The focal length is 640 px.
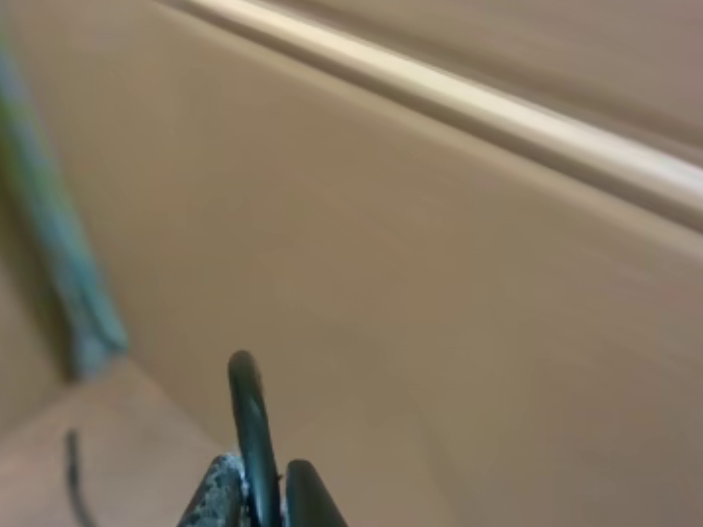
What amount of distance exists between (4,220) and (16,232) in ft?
0.051

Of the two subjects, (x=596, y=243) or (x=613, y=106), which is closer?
(x=613, y=106)

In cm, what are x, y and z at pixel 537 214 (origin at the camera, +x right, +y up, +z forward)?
(5.5, 1.5, 19.7)

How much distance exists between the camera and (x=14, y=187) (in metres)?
0.459

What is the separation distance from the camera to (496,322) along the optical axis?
0.237 m

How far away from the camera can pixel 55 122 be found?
0.417 m

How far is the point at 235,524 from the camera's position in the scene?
70 mm

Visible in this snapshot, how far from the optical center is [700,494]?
0.218 m

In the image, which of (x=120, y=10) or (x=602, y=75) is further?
(x=120, y=10)

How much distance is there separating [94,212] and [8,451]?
10.88 inches

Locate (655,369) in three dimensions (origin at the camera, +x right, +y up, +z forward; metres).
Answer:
(0.090, -0.032, 0.202)

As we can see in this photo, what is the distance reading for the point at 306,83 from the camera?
0.748 ft

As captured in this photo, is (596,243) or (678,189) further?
(596,243)

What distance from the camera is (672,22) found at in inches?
5.73

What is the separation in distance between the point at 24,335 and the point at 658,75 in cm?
53.3

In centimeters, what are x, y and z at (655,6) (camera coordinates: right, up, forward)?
(6.6, 5.6, 14.6)

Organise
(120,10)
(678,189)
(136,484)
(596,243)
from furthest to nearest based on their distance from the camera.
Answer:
1. (136,484)
2. (120,10)
3. (596,243)
4. (678,189)

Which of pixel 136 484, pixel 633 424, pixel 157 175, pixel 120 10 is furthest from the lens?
pixel 136 484

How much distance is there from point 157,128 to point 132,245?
0.154 m

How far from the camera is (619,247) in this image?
18.6 cm

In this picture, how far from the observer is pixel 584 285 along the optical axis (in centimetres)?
20.1

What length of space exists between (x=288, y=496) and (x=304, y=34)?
0.165 m

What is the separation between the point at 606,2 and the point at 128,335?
548mm
